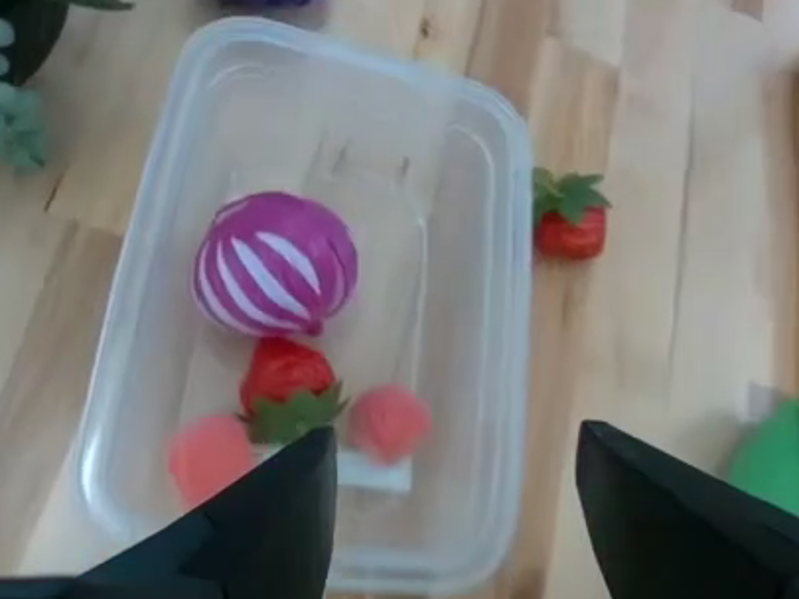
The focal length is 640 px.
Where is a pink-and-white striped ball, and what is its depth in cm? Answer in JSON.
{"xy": [275, 261], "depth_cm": 18.9}
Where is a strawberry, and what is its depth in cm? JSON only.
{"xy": [287, 381], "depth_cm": 20.1}
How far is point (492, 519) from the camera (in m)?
0.184
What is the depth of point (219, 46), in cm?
20.3
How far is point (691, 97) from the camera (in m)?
0.339
